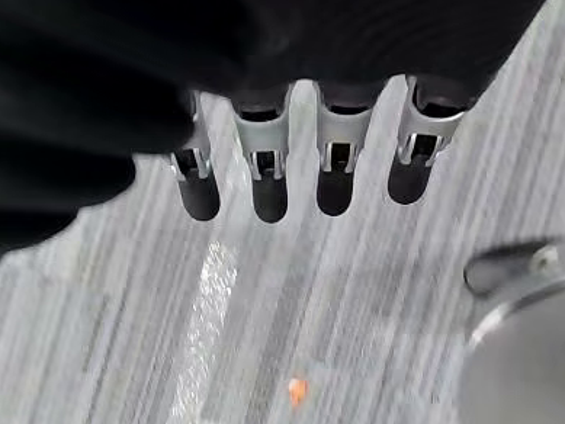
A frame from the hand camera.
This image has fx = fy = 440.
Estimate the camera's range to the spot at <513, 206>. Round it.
~54 cm
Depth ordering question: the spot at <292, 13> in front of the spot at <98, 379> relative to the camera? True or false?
True
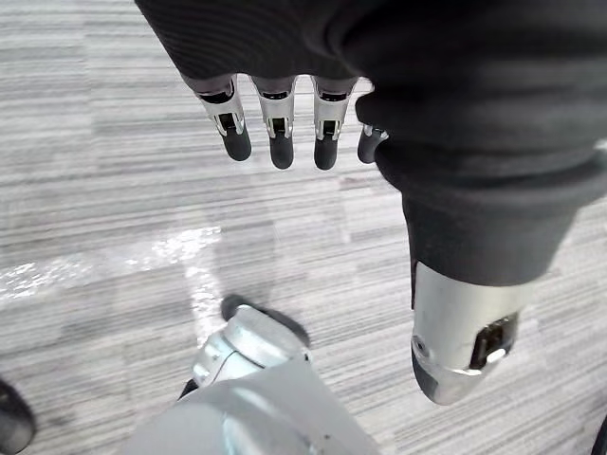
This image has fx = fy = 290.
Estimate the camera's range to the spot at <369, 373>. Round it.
~58 cm
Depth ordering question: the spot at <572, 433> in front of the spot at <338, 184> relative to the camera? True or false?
False
